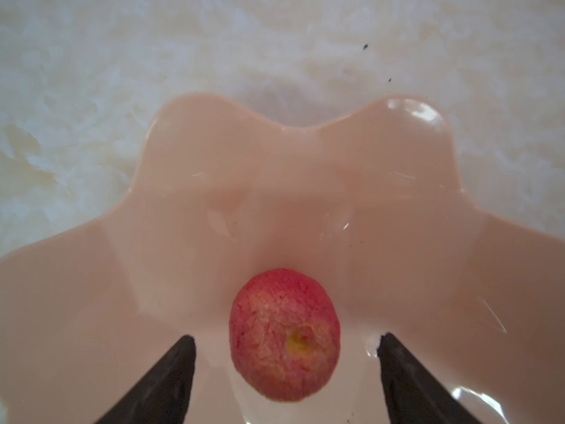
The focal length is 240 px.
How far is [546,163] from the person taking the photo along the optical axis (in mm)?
171

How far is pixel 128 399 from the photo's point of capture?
6.4cm

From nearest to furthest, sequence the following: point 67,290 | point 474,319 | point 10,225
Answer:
point 67,290 → point 474,319 → point 10,225

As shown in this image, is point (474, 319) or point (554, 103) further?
point (554, 103)

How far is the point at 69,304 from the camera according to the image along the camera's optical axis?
0.327 ft

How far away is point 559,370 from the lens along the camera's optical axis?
101mm

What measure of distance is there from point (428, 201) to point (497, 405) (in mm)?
97

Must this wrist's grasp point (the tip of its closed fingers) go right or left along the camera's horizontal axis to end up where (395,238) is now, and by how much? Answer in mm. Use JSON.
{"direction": "right", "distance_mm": 62}

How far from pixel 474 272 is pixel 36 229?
0.25 m

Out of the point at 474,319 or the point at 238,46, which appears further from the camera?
the point at 238,46

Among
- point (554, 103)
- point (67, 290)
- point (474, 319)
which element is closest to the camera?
point (67, 290)

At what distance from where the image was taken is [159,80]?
16.8 cm

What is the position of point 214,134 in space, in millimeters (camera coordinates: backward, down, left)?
(-101, -31, 29)

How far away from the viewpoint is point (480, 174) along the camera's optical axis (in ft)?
0.55

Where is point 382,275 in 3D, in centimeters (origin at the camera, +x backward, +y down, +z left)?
(-13.8, 3.4, -5.9)

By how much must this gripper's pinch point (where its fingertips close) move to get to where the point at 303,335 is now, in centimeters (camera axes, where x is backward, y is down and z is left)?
(-0.4, -0.2, -0.8)

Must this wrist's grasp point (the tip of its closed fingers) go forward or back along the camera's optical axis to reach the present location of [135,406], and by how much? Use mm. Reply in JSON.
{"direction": "back", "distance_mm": 32}

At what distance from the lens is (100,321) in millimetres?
109

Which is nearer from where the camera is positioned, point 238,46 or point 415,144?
point 415,144

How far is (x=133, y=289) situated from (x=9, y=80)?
6.74 inches

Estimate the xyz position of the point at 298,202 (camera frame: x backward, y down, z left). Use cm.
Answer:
(-12.9, -0.5, -0.9)

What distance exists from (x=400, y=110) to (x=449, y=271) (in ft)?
0.27

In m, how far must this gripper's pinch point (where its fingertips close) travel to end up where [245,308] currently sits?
0.02

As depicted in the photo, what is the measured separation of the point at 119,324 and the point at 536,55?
0.33m

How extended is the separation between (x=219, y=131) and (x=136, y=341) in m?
0.10

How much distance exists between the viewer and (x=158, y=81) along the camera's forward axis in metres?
0.17

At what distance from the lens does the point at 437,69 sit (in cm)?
17.9
